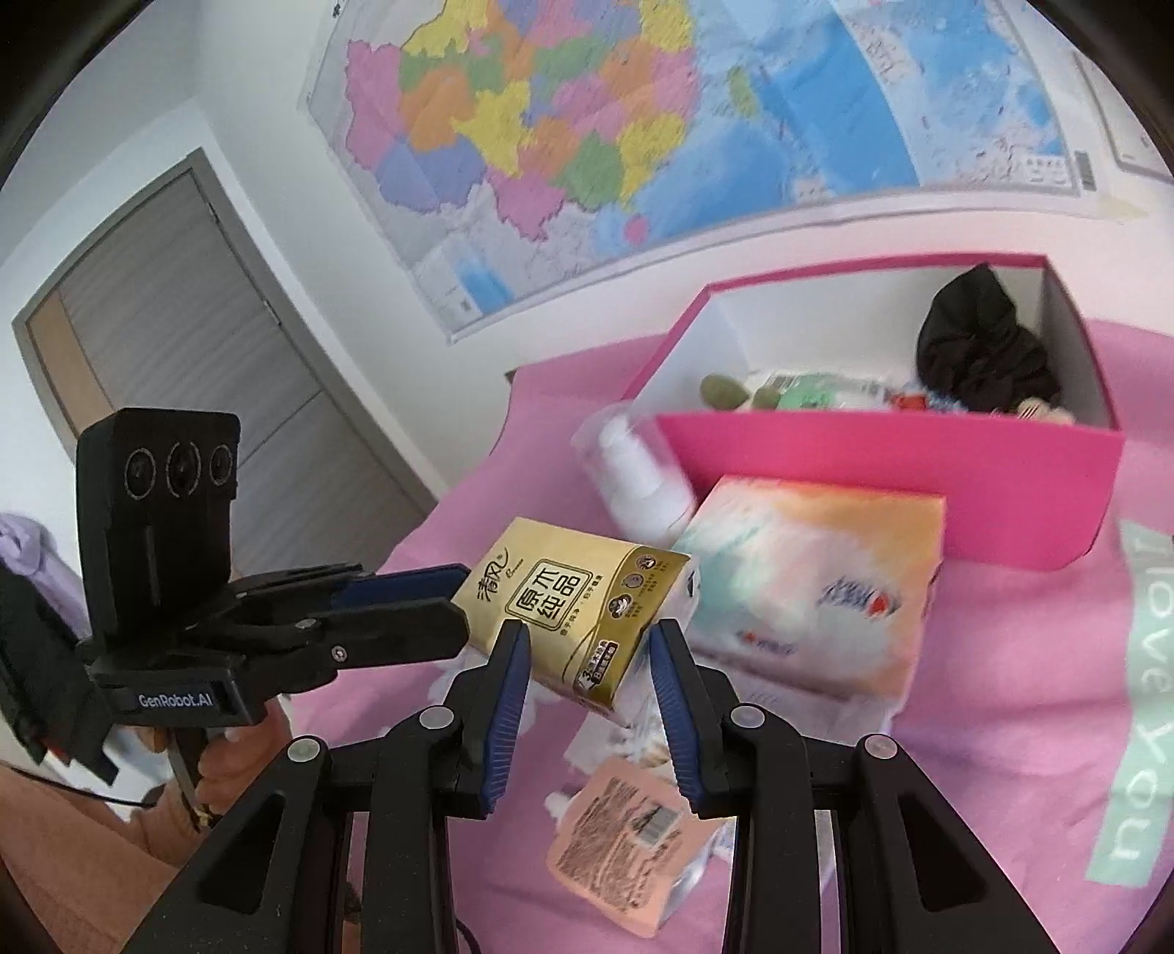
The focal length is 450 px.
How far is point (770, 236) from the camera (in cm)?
30.3
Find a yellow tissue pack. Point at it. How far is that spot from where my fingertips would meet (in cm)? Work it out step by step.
Where the fingertips would meet: at (593, 636), depth ≈ 12.9 cm
Yellow tissue pack: at (579, 601), depth ≈ 13.3 cm
Forward = object depth - fingertip depth = 13.3 - 12.9 = 0.4 cm
Right of the fingertips ≈ -0.4 cm
Down from the fingertips ≈ -1.0 cm
Straight-line distance = √(forward² + right² + down²) = √(0.4² + (-0.4)² + (-1.0)²) = 1.1 cm
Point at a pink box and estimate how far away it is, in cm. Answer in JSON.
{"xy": [880, 456], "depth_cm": 16.5}
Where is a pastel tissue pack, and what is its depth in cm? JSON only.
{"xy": [815, 579], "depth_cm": 16.1}
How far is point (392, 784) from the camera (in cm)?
5.8
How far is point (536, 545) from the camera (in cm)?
15.3
